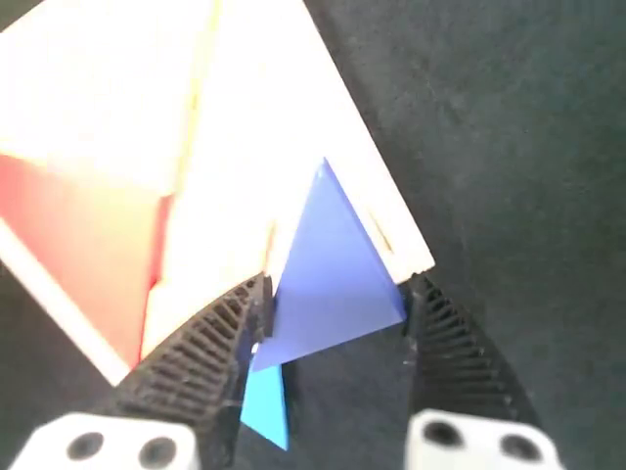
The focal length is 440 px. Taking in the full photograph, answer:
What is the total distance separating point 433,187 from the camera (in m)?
0.151

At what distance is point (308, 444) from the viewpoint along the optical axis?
18.9cm

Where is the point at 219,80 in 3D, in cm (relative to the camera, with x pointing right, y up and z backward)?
(-2.6, 4.3, -13.0)

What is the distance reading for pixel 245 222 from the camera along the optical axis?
147mm

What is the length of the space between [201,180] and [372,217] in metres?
0.056

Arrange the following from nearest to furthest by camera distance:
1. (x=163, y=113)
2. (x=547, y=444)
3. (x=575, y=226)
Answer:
1. (x=547, y=444)
2. (x=163, y=113)
3. (x=575, y=226)

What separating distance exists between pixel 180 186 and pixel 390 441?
0.447 feet

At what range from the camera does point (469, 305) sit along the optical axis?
16.7cm

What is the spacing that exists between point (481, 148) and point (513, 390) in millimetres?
85

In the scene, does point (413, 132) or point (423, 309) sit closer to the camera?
point (423, 309)

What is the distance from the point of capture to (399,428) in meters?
0.186

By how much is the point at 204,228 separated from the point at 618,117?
13.8 centimetres

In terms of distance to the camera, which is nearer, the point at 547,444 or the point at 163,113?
the point at 547,444

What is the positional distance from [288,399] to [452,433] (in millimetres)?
113

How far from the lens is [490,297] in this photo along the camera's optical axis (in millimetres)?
165

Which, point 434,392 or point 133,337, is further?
point 133,337

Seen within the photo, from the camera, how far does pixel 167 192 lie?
0.463 ft

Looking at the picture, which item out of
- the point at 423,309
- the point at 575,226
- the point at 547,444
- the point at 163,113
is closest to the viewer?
the point at 547,444

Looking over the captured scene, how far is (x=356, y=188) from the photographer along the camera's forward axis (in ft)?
0.466

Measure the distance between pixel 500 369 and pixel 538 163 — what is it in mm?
84

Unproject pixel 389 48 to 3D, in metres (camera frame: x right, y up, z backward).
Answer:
(0.025, 0.054, -0.135)

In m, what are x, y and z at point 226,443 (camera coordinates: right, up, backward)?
(-0.016, -0.042, -0.088)

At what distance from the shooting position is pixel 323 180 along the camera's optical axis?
0.112m
